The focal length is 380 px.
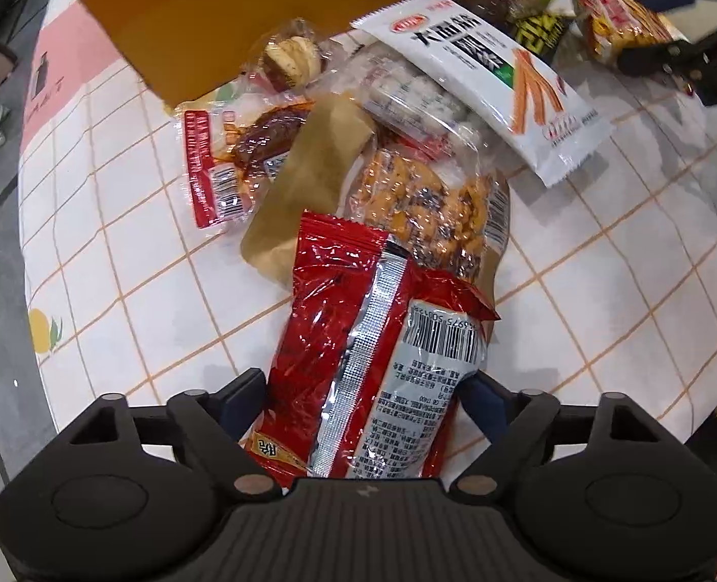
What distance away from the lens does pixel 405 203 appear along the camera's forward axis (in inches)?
5.69

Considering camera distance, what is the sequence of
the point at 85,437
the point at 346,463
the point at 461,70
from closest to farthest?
the point at 85,437
the point at 346,463
the point at 461,70

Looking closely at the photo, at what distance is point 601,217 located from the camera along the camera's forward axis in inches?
6.13

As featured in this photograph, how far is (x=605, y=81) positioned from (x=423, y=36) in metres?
0.123

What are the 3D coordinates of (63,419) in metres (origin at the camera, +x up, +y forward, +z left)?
(-0.078, 0.168, 0.178)

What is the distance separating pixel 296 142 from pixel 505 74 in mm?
97

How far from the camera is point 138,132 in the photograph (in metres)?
0.199

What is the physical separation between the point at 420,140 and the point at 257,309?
10.4 cm

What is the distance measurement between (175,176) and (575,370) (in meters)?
0.224

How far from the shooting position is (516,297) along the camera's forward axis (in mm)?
154

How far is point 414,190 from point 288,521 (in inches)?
4.99

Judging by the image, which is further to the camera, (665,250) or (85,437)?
(665,250)

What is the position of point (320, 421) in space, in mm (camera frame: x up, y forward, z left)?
(-45, 125, 13)

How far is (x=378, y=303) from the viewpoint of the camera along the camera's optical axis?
0.126 m

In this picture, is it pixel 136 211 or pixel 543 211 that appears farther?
pixel 136 211

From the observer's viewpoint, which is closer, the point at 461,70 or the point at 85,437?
the point at 85,437

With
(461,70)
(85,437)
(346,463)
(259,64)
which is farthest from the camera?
(259,64)

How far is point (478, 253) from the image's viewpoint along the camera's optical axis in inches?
5.81

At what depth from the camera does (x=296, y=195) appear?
0.487 ft

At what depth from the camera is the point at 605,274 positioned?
0.493ft

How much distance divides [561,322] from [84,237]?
0.265m

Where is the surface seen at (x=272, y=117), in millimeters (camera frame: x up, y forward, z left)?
(78, 157, 39)

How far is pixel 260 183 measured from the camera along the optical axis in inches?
5.94
